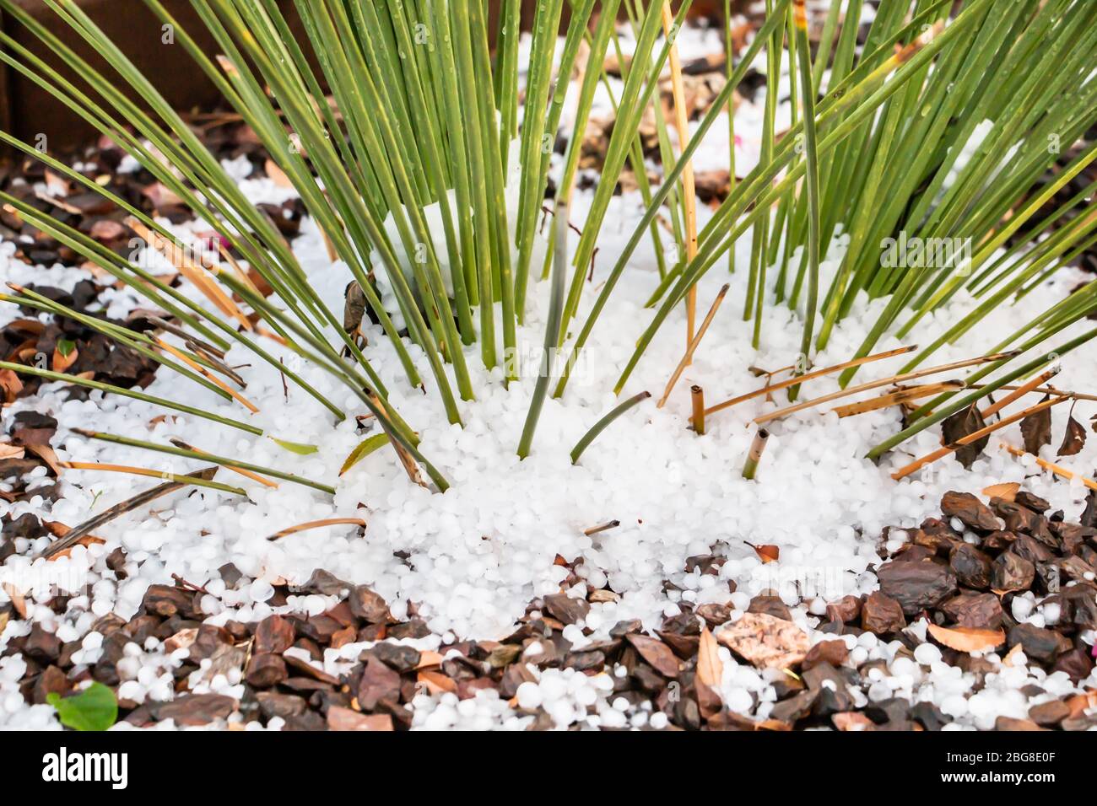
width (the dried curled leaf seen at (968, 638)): 11 mm.
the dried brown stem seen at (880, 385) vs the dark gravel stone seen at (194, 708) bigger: The dried brown stem.
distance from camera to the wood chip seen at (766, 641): 658 mm.
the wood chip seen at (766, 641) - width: 23 mm.
